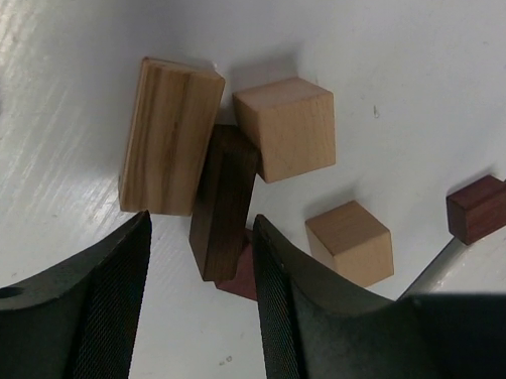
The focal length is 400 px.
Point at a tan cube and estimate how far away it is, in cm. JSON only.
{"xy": [350, 241], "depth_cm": 18.3}
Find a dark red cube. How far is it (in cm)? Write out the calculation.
Location: (480, 208)
Endpoints: (467, 185), (492, 232)
Apparent size = √((492 - 467)² + (232 - 185)²) = 53 px
Actual size ≈ 3.1 cm
Distance from the camera = focal length × actual size / apparent size = 400 × 3.1 / 53 = 23.4 cm
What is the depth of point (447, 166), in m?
0.211
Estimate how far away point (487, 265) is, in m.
0.252
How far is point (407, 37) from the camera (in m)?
0.171
